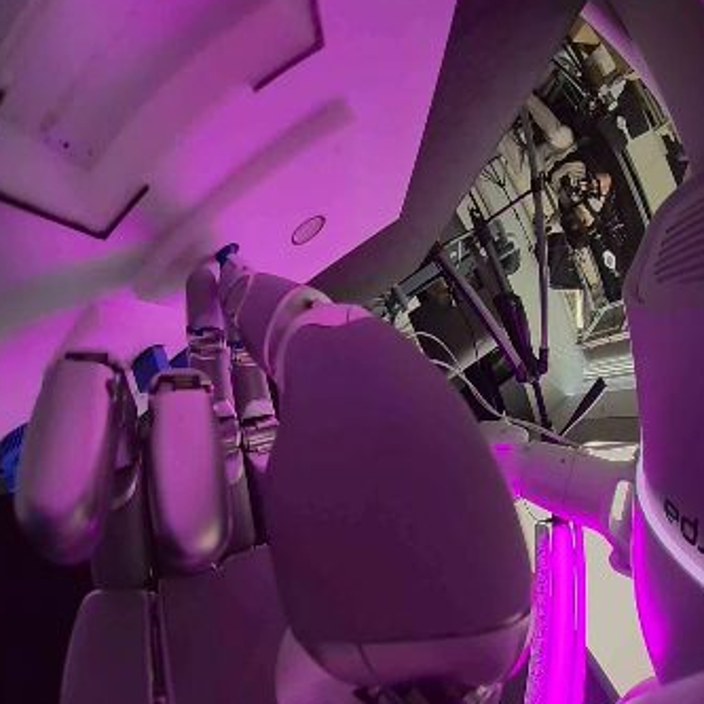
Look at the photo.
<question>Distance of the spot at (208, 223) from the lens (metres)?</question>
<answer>0.099</answer>
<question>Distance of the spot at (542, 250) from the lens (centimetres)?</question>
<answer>59.3</answer>
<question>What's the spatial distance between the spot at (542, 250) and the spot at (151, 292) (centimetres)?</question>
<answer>75.1</answer>
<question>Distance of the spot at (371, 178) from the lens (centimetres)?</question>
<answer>16.4</answer>
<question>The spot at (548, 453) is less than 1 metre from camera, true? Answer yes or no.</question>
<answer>Yes</answer>
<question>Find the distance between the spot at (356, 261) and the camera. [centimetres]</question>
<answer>31.9</answer>
